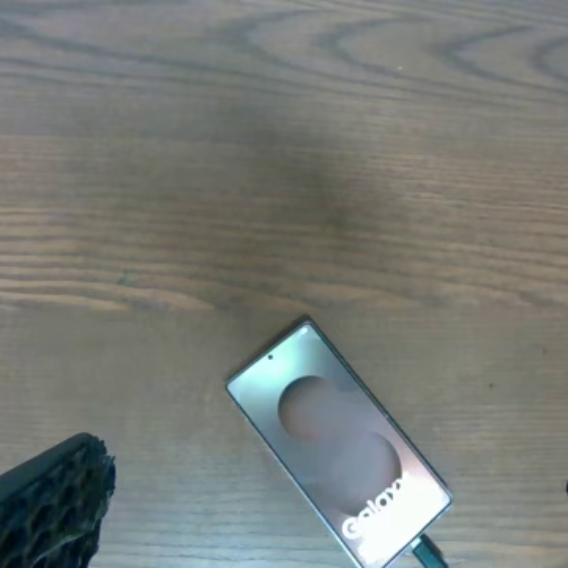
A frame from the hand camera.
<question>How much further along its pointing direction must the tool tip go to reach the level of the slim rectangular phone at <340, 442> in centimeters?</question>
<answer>about 19.9 cm</answer>
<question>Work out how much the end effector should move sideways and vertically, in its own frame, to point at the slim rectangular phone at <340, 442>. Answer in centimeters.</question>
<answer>left 0.3 cm and down 18.1 cm</answer>
